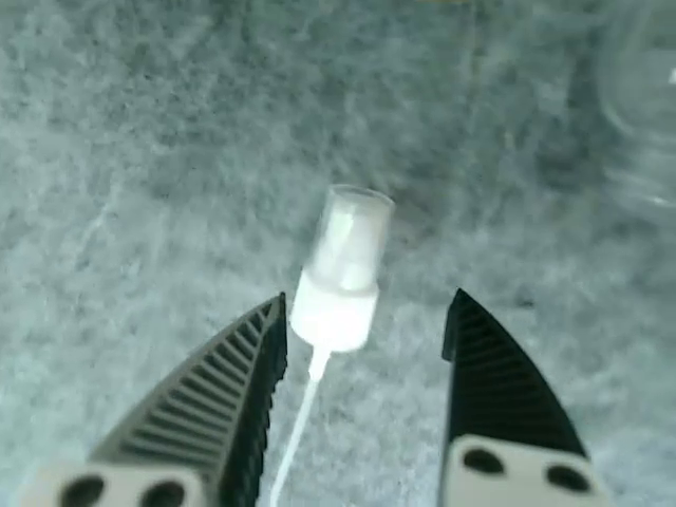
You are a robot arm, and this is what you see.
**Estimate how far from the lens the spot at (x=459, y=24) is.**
about 5.2 inches

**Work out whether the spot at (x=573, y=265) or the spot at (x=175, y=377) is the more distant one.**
the spot at (x=573, y=265)

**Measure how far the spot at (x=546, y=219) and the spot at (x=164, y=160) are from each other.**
about 4.9 inches

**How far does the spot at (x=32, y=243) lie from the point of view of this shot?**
about 6.8 inches

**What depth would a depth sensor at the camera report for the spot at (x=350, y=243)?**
about 5.8 inches

